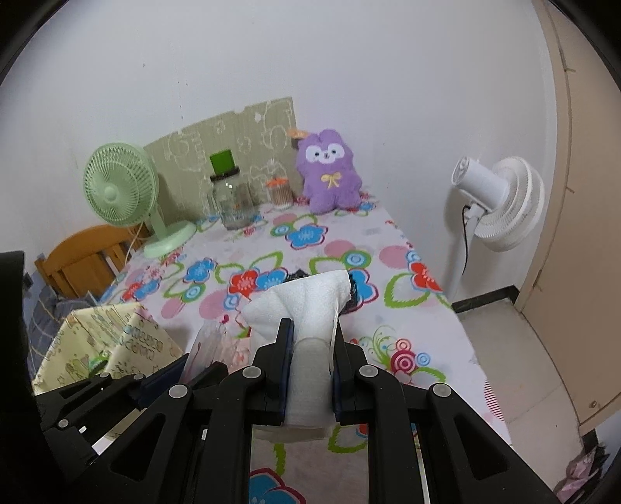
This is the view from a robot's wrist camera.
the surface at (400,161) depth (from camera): 61 centimeters
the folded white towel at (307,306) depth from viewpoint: 11 centimeters
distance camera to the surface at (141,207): 44 centimeters
